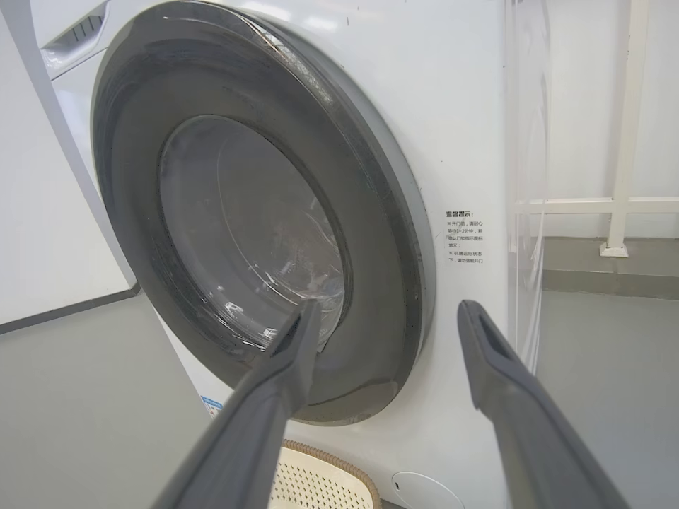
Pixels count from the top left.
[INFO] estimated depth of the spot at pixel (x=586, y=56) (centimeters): 71
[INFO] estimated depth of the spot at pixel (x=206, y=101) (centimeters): 31
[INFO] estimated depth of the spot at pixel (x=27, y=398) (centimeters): 98
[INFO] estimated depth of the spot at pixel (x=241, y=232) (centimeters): 47
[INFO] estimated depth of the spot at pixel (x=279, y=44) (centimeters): 24
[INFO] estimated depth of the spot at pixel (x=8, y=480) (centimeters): 73
